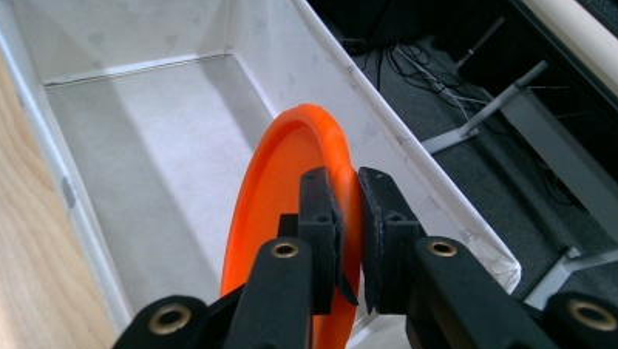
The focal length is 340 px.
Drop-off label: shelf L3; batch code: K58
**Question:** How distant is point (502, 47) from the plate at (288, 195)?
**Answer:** Approximately 75.6 in

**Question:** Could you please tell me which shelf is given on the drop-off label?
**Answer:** The drop-off label gives shelf L3.

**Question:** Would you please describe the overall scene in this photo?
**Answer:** A black gripper is holding a thin, round orange object by its edge over an open white box. The box appears to be empty and sits beside a light wood surface. In the background there is a dark carpeted floor with tangled cables and grey metal legs.

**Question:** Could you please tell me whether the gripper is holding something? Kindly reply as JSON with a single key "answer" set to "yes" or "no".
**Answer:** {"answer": "yes"}

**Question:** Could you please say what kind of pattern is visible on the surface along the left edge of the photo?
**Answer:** The surface along the left edge has a light wood-grain pattern.

